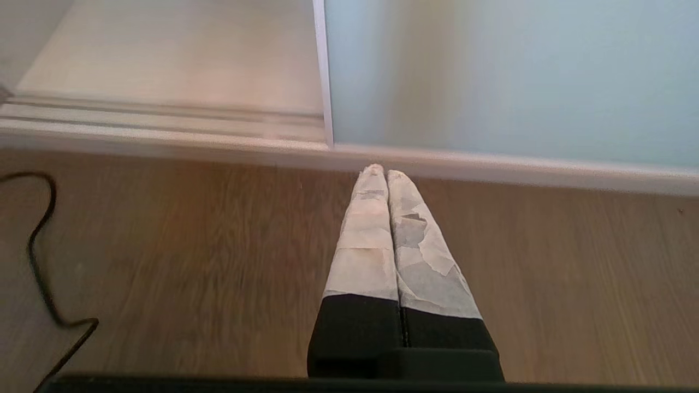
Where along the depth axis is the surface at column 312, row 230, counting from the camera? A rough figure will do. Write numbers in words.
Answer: Seventy-seven centimetres
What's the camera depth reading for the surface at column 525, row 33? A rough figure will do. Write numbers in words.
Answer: Forty-eight centimetres
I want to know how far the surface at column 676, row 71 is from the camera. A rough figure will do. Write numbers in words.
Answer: Fifty-two centimetres
